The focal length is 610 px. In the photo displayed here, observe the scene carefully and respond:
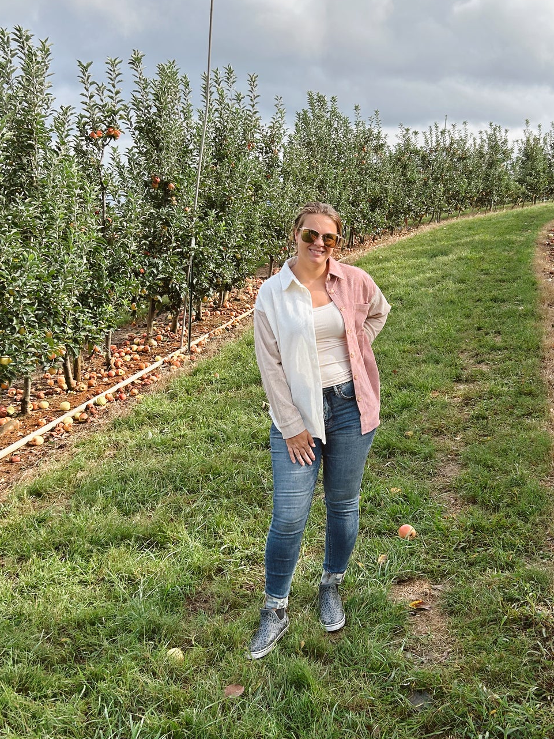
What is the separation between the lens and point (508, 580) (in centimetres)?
326

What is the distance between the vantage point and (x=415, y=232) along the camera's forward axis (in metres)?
20.6

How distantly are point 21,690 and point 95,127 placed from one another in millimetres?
6568

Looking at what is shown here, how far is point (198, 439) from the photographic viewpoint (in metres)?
5.32

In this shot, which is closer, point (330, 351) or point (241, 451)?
point (330, 351)

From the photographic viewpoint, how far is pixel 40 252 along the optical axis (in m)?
6.26

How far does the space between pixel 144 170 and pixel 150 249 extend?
124 cm

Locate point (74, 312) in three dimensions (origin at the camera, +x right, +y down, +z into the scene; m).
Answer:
(-2.09, -0.61, 6.58)

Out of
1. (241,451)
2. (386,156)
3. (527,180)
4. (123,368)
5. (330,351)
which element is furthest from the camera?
(527,180)

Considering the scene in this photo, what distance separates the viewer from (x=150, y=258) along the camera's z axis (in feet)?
27.5

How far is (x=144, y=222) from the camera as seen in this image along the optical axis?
8.51 m

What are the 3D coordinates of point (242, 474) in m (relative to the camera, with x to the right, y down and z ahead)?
(-0.24, 0.76, 4.59)

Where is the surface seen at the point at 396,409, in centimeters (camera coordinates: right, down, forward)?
(114, 37, 573)

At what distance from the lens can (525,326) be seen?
7.61 m

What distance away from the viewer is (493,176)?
2702cm

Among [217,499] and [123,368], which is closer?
[217,499]

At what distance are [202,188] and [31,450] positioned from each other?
513cm

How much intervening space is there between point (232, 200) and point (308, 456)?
801 centimetres

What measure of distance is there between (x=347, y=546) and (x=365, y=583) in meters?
0.47

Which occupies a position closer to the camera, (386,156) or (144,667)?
(144,667)

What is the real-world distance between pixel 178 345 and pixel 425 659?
6537mm

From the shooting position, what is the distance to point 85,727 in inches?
103

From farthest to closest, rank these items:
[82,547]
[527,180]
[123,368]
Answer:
[527,180] → [123,368] → [82,547]
